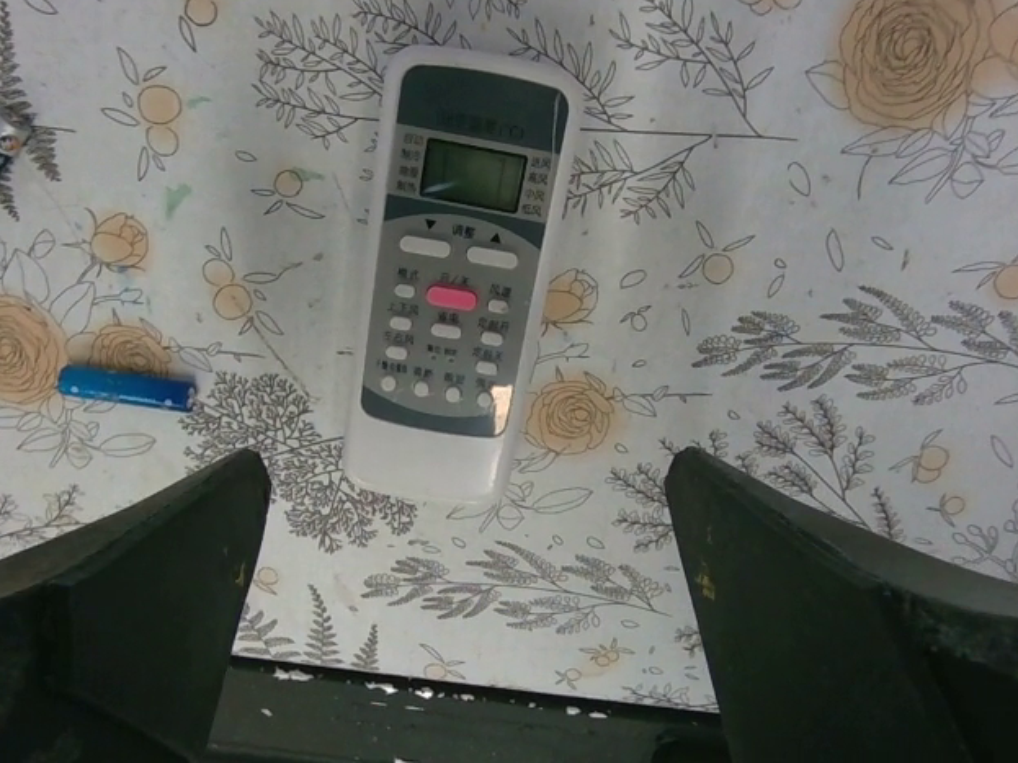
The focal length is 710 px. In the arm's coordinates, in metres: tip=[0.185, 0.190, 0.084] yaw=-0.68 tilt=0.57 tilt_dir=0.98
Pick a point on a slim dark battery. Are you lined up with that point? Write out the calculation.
Slim dark battery: pixel (4, 134)
Going straight down, the gripper lands at: (482, 374)
Error right in the picture ≈ -0.139 m
Error up in the picture ≈ 0.070 m
Picture right, in the arm's axes = (cos(yaw), sin(yaw)) = (cos(-0.68), sin(-0.68)) = (0.778, -0.629)
Picture up, in the arm's axes = (-sin(yaw), cos(yaw)) = (0.629, 0.778)
Move = error right × picture right + error up × picture up = -0.139 × (0.778, -0.629) + 0.070 × (0.629, 0.778) = (-0.064, 0.142) m
New position = tip + move = (0.185, 0.190) + (-0.064, 0.142) = (0.121, 0.332) m
Length of the move = √((-0.064)² + 0.142²) = 0.156 m
Lined up (within 0.02 m)? 0.156 ≥ 0.02, so no
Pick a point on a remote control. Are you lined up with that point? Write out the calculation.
Remote control: pixel (481, 110)
Going straight down, the gripper lands at: (482, 374)
Error right in the picture ≈ 0.001 m
Error up in the picture ≈ 0.074 m
Picture right, in the arm's axes = (cos(yaw), sin(yaw)) = (cos(-0.68), sin(-0.68)) = (0.778, -0.629)
Picture up, in the arm's axes = (-sin(yaw), cos(yaw)) = (0.629, 0.778)
Move = error right × picture right + error up × picture up = 0.001 × (0.778, -0.629) + 0.074 × (0.629, 0.778) = (0.047, 0.057) m
New position = tip + move = (0.185, 0.190) + (0.047, 0.057) = (0.232, 0.247) m
Length of the move = √(0.047² + 0.057²) = 0.074 m
Lined up (within 0.02 m)? 0.074 ≥ 0.02, so no
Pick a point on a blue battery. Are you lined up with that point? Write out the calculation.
Blue battery: pixel (85, 383)
Going straight down, the gripper lands at: (482, 374)
Error right in the picture ≈ -0.128 m
Error up in the picture ≈ -0.006 m
Picture right, in the arm's axes = (cos(yaw), sin(yaw)) = (cos(-0.68), sin(-0.68)) = (0.778, -0.629)
Picture up, in the arm's axes = (-sin(yaw), cos(yaw)) = (0.629, 0.778)
Move = error right × picture right + error up × picture up = -0.128 × (0.778, -0.629) + (-0.006) × (0.629, 0.778) = (-0.103, 0.076) m
New position = tip + move = (0.185, 0.190) + (-0.103, 0.076) = (0.082, 0.266) m
Length of the move = √((-0.103)² + 0.076²) = 0.128 m
Lined up (within 0.02 m)? 0.128 ≥ 0.02, so no
